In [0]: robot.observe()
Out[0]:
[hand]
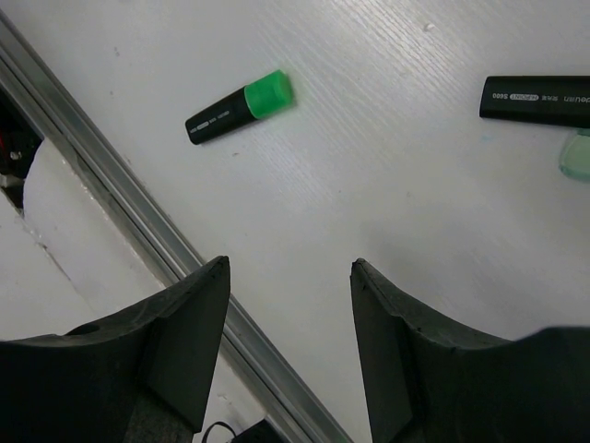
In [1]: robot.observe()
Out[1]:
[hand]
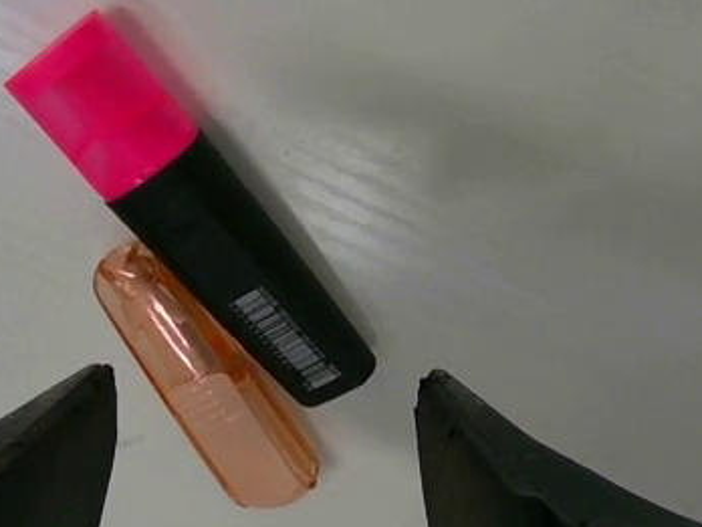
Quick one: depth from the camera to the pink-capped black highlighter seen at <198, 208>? about 16.6cm
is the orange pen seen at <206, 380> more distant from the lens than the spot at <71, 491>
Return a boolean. true
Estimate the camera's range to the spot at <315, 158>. about 17.4cm
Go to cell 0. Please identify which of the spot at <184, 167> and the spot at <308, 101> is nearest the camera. the spot at <308, 101>
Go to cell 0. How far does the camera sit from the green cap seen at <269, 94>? about 26.9cm
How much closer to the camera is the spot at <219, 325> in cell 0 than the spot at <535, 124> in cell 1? 3.6cm
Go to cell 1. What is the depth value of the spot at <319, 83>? about 16.5cm
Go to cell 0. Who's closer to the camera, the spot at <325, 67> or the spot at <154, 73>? the spot at <325, 67>
